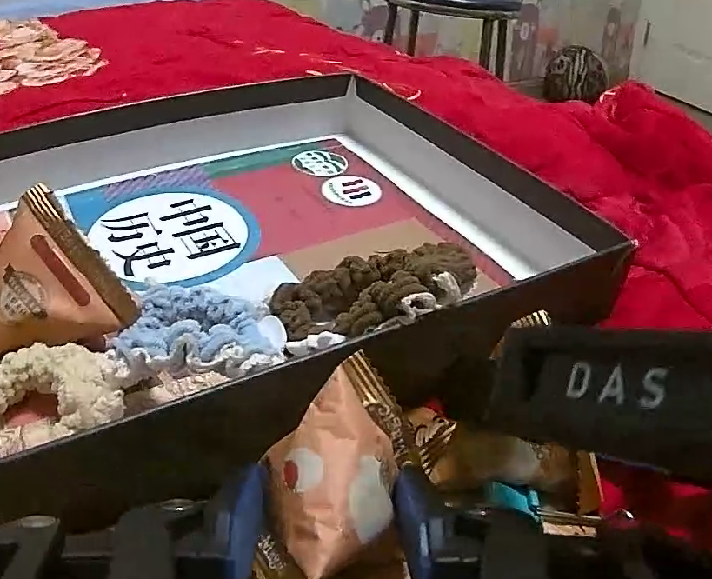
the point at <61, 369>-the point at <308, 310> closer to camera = The point at <61, 369>.
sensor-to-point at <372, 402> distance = 14.7cm.
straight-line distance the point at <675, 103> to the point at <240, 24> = 257.3cm.
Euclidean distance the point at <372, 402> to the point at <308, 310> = 8.1cm.
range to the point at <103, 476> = 15.0cm.
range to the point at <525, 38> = 208.4cm.
